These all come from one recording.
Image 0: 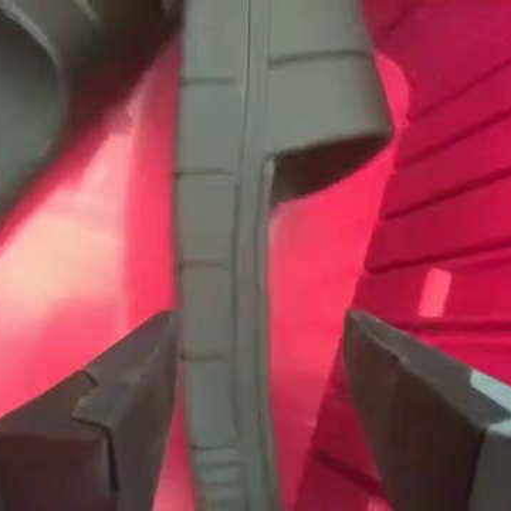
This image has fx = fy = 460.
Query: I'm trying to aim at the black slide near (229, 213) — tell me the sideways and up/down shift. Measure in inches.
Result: Left: 0.4in, then up: 0.8in
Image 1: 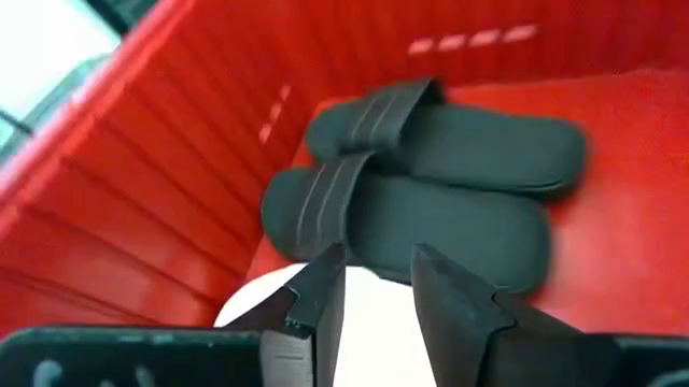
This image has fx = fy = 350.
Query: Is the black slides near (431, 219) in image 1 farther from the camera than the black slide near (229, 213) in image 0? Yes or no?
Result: Yes
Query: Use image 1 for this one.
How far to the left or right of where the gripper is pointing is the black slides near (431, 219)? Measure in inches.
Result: Right: 2.2in
